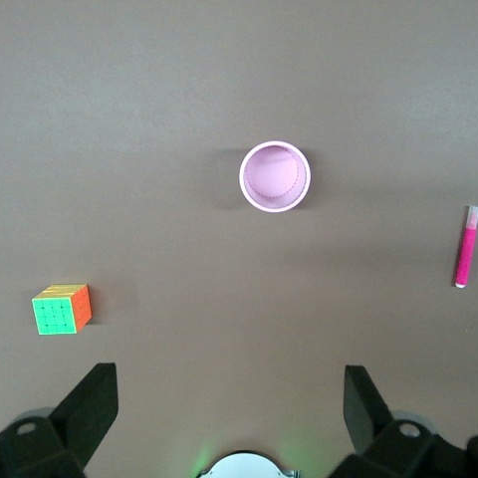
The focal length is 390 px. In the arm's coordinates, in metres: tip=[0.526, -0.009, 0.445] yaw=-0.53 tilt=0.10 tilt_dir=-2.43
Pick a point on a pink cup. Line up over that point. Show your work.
Pink cup: at (275, 176)
Going straight down, the gripper lands at: (257, 231)
Error right in the picture: about 0.029 m
Error up in the picture: about 0.084 m
Picture right, in the arm's axes = (cos(yaw), sin(yaw)) = (cos(-0.53), sin(-0.53)) = (0.863, -0.506)
Picture up, in the arm's axes = (-sin(yaw), cos(yaw)) = (0.506, 0.863)
Move = error right * picture right + error up * picture up = 0.029 * (0.863, -0.506) + 0.084 * (0.506, 0.863) = (0.068, 0.058) m
New position = tip + move = (0.526, -0.009) + (0.068, 0.058) = (0.594, 0.049) m
Length of the move = sqrt(0.068^2 + 0.058^2) = 0.089 m
Lined up before the move (within 0.02 m)? 0.089 >= 0.02, so no
